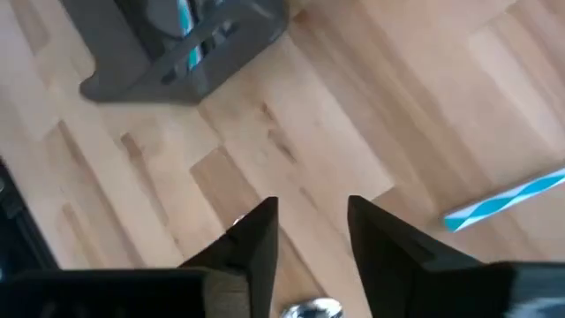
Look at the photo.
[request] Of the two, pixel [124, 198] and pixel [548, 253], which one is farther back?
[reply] pixel [124, 198]
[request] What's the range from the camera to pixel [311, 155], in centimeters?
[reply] 21.4 cm
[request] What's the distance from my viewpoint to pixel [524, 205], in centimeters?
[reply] 17.8 cm
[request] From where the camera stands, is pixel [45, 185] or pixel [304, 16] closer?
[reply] pixel [304, 16]
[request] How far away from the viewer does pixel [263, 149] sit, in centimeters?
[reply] 22.4 cm
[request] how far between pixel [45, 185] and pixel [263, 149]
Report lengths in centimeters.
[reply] 23.8 cm
